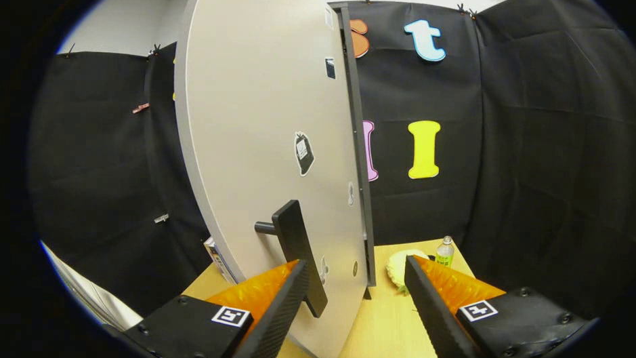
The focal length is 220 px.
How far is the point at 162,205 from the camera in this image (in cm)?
105.1

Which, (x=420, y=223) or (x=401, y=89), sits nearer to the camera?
(x=401, y=89)

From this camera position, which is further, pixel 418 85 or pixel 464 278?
pixel 418 85

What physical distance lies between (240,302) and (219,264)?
80.6 cm

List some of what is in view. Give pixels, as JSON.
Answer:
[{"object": "small clear bottle", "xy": [445, 252]}, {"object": "shoe cabinet door", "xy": [265, 141]}, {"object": "light wooden table", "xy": [387, 337]}]

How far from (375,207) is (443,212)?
1.277ft

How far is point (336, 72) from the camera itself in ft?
1.111

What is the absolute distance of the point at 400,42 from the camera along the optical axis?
0.808 m

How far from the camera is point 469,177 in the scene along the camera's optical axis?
96.1cm

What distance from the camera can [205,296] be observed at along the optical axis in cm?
69.4

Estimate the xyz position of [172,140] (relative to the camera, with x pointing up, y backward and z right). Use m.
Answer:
(0.223, -0.991, -0.794)

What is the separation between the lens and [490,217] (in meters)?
0.880

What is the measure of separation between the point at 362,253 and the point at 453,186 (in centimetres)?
79.9

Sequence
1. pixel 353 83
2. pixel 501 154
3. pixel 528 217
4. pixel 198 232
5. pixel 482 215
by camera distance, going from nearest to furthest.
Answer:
pixel 353 83, pixel 528 217, pixel 501 154, pixel 482 215, pixel 198 232

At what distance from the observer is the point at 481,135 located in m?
0.876

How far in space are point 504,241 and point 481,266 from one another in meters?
0.282

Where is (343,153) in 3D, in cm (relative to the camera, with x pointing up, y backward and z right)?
(4.8, -35.9, 4.0)

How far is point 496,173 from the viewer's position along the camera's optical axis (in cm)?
82.6
